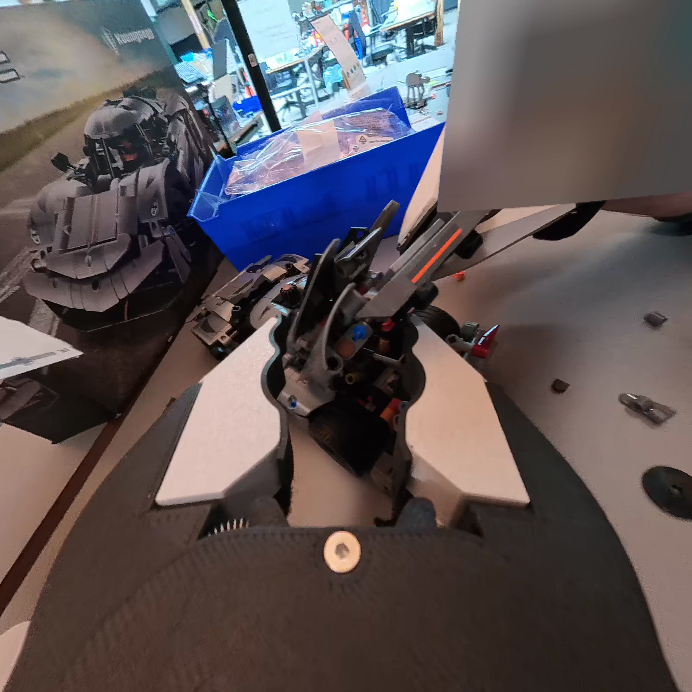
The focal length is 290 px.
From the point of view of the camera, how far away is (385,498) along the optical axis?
18.2 centimetres

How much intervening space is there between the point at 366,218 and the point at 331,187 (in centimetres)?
5.5

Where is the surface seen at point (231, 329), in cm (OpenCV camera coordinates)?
(-9.7, -1.4, 25.1)

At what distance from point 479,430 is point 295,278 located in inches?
7.35

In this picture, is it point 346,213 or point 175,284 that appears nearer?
point 346,213

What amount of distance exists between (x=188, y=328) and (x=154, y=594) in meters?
0.35

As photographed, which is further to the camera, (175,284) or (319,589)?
(175,284)

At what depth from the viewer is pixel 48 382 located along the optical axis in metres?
0.24

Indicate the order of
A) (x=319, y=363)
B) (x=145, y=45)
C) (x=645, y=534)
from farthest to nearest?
1. (x=145, y=45)
2. (x=645, y=534)
3. (x=319, y=363)

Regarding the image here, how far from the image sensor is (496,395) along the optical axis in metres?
0.09

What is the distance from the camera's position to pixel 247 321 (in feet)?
0.82

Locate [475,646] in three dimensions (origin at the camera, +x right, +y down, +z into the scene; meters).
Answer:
(0.018, 0.041, 0.040)

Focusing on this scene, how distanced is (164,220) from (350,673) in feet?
1.38

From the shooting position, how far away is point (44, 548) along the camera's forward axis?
221mm

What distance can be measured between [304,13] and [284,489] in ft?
21.30

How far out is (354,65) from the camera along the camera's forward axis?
1584 mm

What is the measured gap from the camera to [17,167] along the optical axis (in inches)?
8.79

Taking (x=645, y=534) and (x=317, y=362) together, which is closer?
(x=317, y=362)

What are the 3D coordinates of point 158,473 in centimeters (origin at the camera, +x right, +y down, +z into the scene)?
(-4.2, 2.8, 6.5)

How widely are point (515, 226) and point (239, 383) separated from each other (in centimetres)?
12.8

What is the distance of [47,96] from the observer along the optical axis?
24.4 cm

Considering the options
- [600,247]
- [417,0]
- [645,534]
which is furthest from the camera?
[417,0]

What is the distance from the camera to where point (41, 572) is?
0.21 meters
